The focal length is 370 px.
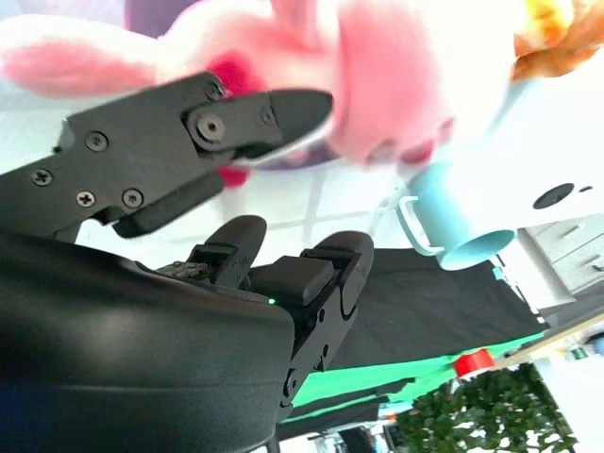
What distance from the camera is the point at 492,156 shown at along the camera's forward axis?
0.381 metres

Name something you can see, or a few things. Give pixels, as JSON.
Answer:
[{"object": "doll", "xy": [377, 75]}]

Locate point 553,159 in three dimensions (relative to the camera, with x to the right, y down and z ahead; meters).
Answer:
(0.280, -0.079, 0.414)

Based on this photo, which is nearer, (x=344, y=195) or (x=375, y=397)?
(x=344, y=195)

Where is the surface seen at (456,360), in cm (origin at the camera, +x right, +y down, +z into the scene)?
(33.6, 29.0, 82.0)

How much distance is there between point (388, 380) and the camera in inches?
34.18

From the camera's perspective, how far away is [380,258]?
82.8 cm

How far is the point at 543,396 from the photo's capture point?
2531 mm

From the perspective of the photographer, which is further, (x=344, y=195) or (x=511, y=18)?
(x=344, y=195)

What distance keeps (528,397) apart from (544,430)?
211 mm

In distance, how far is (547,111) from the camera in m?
0.342

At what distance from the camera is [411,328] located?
779mm

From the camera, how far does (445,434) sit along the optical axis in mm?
2995

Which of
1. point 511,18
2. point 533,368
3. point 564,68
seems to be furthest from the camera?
point 533,368

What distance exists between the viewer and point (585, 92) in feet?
1.093

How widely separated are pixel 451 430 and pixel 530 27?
3.434m

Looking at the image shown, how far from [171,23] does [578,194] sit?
548mm

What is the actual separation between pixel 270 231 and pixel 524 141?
277mm
